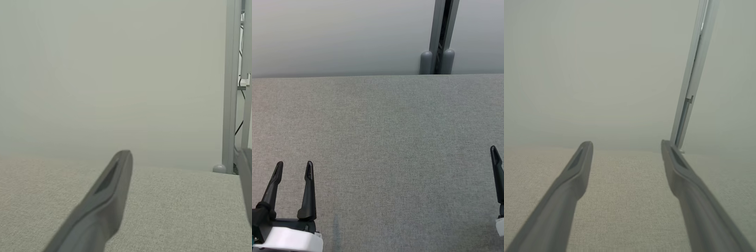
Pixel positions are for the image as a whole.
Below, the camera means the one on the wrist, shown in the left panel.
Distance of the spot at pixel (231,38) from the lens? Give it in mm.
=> ~608 mm
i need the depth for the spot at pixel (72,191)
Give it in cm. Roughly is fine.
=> ~42 cm
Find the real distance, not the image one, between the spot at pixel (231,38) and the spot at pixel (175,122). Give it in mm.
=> ~259 mm
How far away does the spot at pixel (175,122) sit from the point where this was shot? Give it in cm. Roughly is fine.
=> ~72 cm
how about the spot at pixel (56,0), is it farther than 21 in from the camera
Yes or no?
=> yes
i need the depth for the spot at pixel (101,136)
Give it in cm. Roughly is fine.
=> ~81 cm
